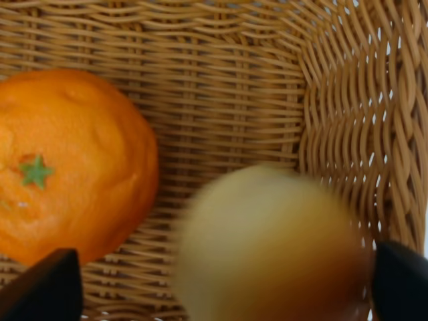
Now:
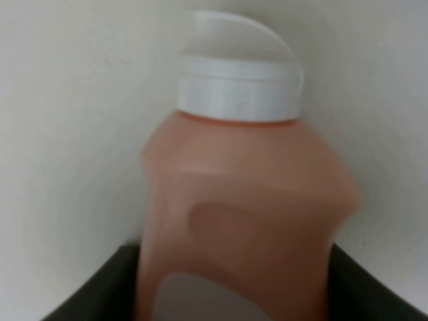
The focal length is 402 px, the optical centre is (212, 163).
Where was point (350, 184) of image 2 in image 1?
out of view
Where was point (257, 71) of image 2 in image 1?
out of view
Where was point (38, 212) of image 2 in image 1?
out of view
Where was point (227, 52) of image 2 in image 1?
out of view
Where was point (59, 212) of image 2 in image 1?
out of view
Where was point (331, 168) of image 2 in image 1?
out of view
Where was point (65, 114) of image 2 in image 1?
out of view
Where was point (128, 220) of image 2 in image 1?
out of view
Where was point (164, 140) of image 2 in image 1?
out of view
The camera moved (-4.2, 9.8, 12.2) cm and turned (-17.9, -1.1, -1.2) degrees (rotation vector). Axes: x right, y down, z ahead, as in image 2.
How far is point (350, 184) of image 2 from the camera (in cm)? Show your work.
In image 1: out of view, so can't triangulate
Estimated depth: about 11.5 cm
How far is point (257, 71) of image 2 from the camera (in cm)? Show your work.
In image 1: out of view, so can't triangulate
Estimated depth: about 10.3 cm
